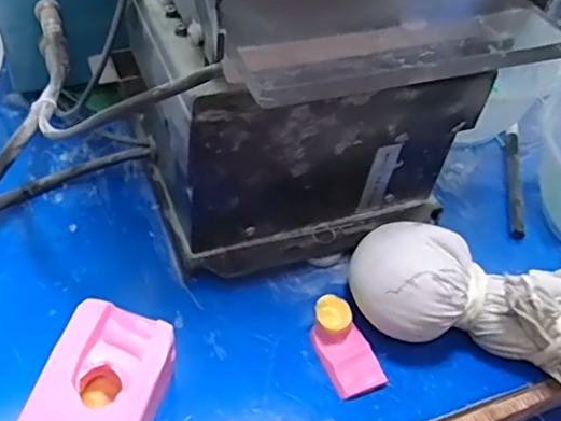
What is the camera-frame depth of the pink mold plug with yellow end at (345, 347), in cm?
29.4
